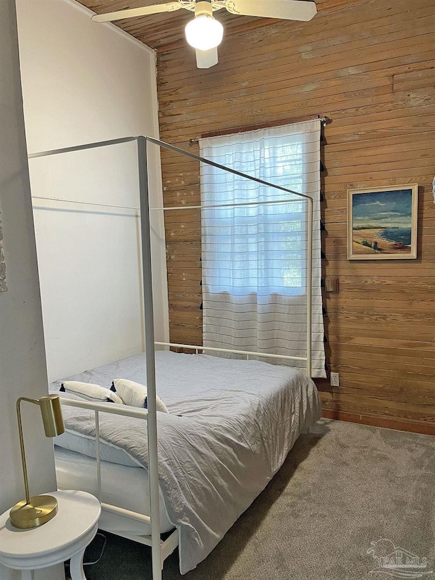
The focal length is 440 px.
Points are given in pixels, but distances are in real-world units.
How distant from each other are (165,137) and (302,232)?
163cm

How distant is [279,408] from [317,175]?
1.79 m

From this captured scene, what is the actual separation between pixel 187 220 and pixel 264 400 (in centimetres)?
201

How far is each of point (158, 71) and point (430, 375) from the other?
3.45 metres

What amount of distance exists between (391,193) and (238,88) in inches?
61.2

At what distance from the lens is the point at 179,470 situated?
5.95ft

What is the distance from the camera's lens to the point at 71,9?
125 inches

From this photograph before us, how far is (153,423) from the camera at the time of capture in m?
1.63

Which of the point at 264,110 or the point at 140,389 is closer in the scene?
the point at 140,389

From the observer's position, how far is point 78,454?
2033 mm

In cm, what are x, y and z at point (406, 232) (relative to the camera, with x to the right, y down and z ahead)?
(135, -41, 316)

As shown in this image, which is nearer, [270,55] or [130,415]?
[130,415]

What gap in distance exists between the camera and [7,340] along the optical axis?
4.94ft

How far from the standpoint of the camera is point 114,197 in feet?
11.8

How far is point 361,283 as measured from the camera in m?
3.36

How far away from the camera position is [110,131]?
11.7 ft

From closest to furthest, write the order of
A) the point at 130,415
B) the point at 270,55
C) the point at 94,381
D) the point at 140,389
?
the point at 130,415 < the point at 140,389 < the point at 94,381 < the point at 270,55

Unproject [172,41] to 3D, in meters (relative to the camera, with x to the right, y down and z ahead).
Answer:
(-0.39, -2.16, 3.84)

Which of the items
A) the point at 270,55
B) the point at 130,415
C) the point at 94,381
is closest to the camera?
the point at 130,415

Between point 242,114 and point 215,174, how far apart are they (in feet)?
1.78

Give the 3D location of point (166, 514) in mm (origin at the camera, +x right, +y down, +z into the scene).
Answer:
(-200, 876, 1719)

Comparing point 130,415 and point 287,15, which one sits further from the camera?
point 287,15

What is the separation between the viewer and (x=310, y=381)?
321cm
